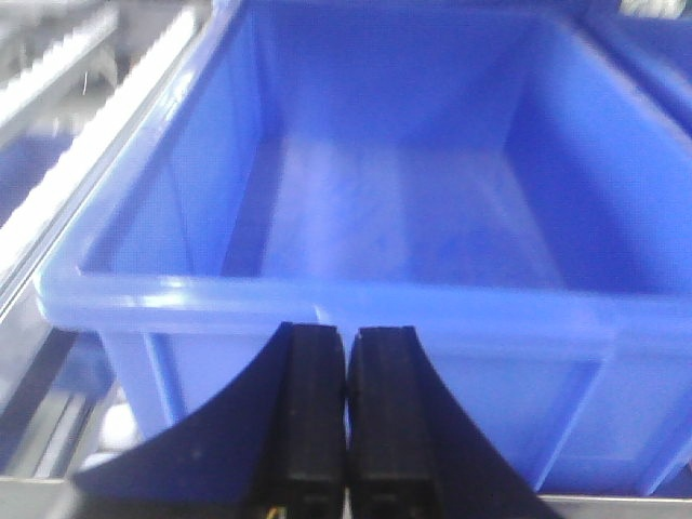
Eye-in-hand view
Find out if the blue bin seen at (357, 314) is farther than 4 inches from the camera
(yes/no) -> Yes
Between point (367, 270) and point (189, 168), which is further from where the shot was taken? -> Point (367, 270) is farther.
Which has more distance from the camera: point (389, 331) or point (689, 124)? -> That would be point (689, 124).
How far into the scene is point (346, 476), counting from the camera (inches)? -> 3.0 inches from the camera.
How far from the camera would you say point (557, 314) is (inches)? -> The camera is 8.8 inches from point (557, 314).
